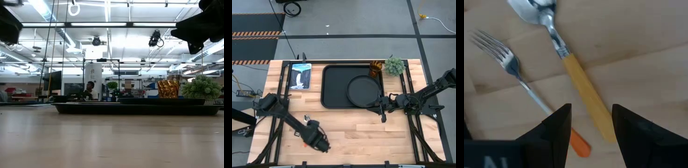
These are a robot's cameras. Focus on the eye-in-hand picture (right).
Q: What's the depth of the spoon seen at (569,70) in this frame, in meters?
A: It's roughly 0.141 meters from the lens.
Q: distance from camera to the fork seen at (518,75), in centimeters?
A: It's about 16.2 centimeters away.
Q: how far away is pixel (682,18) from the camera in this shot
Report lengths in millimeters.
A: Roughly 109 millimeters from the viewpoint.
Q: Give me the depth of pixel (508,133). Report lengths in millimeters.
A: Maybe 195 millimeters.
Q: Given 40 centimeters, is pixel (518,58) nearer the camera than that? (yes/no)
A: yes
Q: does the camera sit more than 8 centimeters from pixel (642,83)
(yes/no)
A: yes
